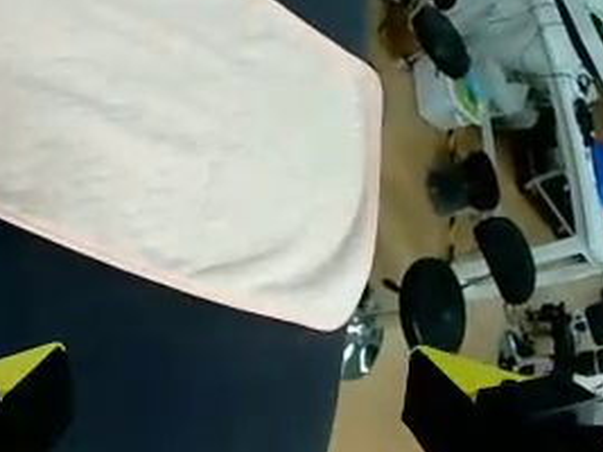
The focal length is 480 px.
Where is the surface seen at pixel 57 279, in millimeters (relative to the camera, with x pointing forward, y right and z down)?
(283, -159, 37)

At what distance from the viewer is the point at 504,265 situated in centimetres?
124.8

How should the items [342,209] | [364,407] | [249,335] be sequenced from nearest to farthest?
[249,335]
[342,209]
[364,407]

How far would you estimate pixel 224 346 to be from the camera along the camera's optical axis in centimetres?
36.0

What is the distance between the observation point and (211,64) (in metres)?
0.417

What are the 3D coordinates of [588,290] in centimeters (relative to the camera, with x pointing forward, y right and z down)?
(317.4, 222.5, 52.2)

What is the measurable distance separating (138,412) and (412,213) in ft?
5.388

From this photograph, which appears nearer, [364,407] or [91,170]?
[91,170]

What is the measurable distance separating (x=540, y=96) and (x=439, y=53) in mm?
1331

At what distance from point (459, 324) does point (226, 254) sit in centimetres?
109.2

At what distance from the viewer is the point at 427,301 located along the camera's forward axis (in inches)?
48.34

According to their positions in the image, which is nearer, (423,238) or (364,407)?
(364,407)

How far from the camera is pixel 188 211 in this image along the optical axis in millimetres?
358

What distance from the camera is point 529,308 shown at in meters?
2.410

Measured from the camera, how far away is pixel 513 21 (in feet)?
6.813

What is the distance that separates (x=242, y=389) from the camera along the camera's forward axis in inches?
14.21

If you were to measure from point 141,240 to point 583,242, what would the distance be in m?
1.528

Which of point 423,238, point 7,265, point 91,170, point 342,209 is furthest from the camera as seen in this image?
point 423,238

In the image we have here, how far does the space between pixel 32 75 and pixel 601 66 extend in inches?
85.81

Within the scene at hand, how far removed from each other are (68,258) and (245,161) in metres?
0.178

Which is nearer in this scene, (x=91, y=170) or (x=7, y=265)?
(x=7, y=265)

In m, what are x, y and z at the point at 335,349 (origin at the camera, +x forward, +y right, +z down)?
(0.438, 0.033, 0.116)

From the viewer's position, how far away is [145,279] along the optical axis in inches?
12.82
